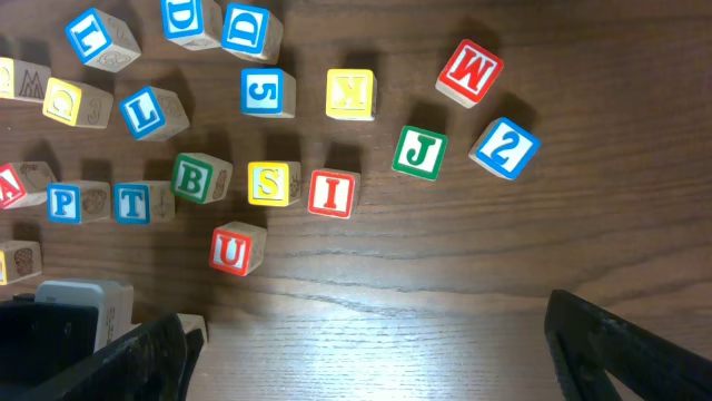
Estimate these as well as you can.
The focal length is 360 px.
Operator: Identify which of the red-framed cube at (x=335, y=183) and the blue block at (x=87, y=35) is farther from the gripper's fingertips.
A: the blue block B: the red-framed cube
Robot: A
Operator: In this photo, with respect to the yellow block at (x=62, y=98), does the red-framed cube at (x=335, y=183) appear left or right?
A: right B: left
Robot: A
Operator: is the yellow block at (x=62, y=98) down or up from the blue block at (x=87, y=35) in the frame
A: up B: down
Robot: B
